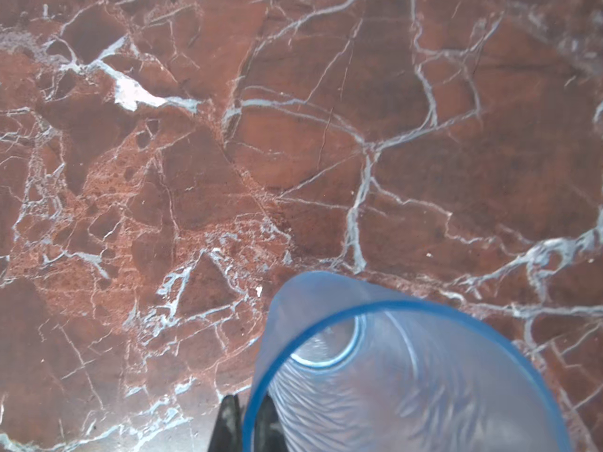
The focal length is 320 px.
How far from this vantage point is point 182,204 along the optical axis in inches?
8.64

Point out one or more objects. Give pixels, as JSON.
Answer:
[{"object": "tall blue glass", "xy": [404, 408]}]

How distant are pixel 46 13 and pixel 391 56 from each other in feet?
0.851

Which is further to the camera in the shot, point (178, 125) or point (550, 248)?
point (550, 248)

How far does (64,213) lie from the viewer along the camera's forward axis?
8.22 inches

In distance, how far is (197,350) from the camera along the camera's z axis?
0.710 ft

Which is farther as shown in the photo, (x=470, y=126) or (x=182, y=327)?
(x=470, y=126)

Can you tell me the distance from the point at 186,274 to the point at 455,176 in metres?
0.197

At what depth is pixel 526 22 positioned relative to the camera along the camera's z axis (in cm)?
25.3

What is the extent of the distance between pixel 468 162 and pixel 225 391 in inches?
8.83

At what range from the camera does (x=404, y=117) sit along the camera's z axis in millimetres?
240

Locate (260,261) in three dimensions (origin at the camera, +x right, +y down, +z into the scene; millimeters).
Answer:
(-31, 24, 224)

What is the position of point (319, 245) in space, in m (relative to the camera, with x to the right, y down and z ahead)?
(0.010, 0.013, 0.230)

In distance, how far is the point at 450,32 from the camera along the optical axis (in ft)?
0.809

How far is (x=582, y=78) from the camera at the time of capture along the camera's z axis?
0.255m

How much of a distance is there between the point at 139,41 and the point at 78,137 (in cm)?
8.1

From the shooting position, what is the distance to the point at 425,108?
0.242m
